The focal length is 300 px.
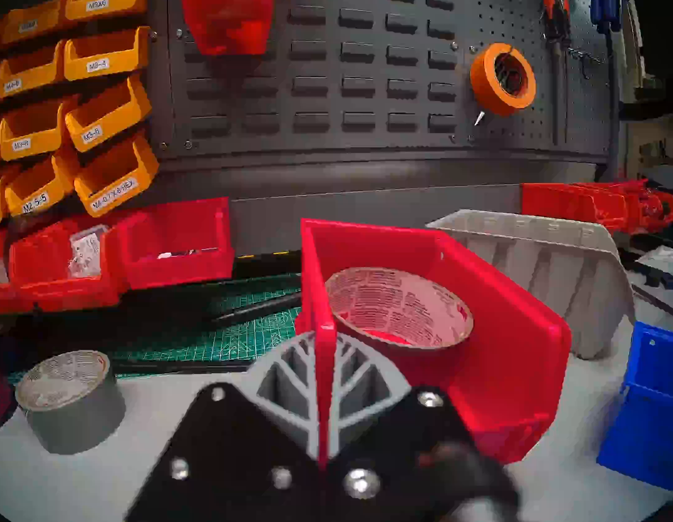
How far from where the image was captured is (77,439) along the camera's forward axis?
0.626ft

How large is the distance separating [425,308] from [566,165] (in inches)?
26.74

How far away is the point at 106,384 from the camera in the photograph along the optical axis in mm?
221

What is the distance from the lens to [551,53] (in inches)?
19.35

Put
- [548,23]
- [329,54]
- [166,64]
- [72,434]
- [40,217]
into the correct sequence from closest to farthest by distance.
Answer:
[72,434]
[40,217]
[166,64]
[329,54]
[548,23]

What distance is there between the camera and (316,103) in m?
0.423

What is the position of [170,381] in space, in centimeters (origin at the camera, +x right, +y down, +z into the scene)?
(-16.9, 12.5, 28.8)

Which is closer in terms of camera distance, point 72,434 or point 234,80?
point 72,434

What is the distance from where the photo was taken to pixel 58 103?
0.307 metres

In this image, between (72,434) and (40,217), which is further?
(40,217)

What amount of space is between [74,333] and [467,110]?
70.0cm

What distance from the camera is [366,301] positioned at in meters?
0.224

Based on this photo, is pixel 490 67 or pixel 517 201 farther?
pixel 517 201

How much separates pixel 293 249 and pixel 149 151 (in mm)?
236

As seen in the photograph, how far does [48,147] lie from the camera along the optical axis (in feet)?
0.906

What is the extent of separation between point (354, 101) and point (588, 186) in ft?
1.657

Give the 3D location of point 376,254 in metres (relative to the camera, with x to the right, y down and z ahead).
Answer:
(0.032, -0.005, 0.239)

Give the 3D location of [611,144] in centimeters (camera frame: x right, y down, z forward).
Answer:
(66.7, -27.8, 61.4)

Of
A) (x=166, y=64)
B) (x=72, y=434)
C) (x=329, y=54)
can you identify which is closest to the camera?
(x=72, y=434)

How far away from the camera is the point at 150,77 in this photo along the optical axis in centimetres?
35.1

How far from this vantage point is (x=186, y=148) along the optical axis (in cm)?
39.3

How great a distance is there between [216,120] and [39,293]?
300 mm

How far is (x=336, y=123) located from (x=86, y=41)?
359 mm
